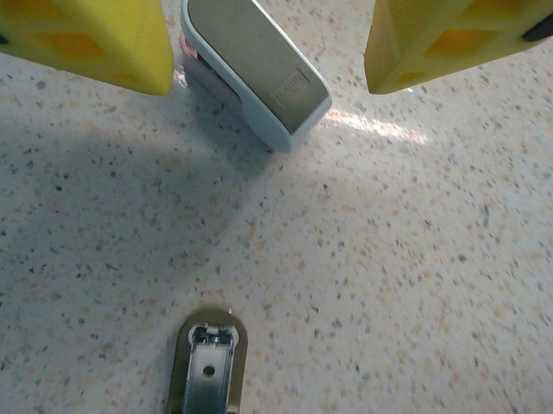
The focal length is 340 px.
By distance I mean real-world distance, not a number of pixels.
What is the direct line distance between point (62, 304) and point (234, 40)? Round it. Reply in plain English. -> A string stretched from point (62, 304) to point (234, 40) would measure 0.12 meters.
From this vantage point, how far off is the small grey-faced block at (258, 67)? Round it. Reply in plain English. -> The distance from the camera to the small grey-faced block at (258, 67) is 0.12 meters.
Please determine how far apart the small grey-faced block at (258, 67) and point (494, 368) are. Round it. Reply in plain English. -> Point (494, 368) lies at a distance from the small grey-faced block at (258, 67) of about 0.17 meters.
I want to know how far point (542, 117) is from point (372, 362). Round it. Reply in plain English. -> The real-world distance between point (542, 117) and point (372, 362) is approximately 0.16 meters.
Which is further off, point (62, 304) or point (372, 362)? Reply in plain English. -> Of point (62, 304) and point (372, 362), the one with the larger depth is point (372, 362).
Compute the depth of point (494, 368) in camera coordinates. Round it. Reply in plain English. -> In this image, the depth of point (494, 368) is roughly 0.16 meters.
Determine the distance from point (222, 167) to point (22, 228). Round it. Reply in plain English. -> From point (222, 167) to point (22, 228) it is 0.08 meters.
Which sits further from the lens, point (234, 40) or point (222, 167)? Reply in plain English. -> Of point (222, 167) and point (234, 40), the one farther from the camera is point (222, 167).
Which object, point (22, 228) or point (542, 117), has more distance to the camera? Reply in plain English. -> Comparing how far point (22, 228) and point (542, 117) are from the camera, the farther is point (542, 117).
